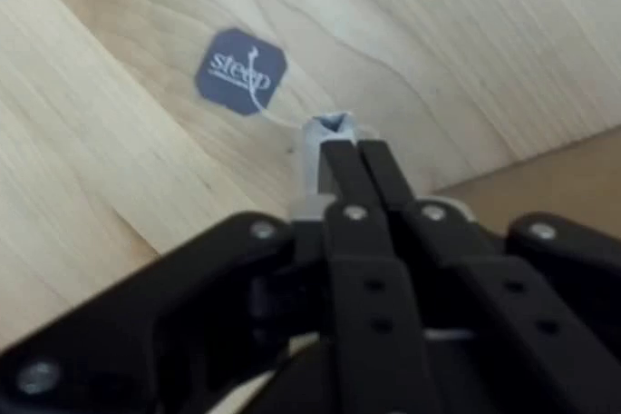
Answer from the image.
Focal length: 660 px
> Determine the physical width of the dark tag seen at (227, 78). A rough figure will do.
3cm
